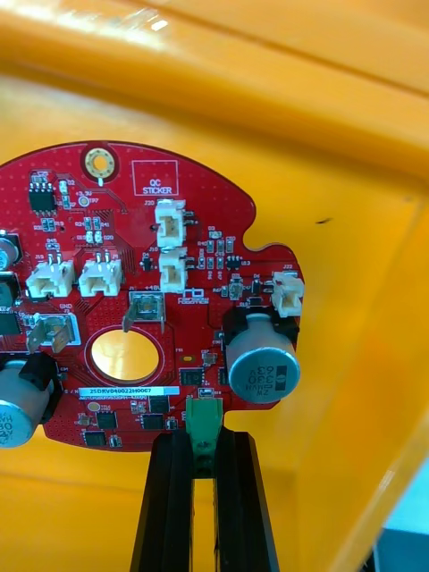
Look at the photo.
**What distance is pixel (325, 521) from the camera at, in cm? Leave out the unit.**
22.0

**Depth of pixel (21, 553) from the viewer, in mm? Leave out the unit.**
220

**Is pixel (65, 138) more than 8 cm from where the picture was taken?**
Yep.

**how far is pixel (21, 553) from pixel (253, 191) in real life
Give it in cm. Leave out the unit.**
26.3

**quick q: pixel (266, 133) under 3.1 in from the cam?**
Nope.

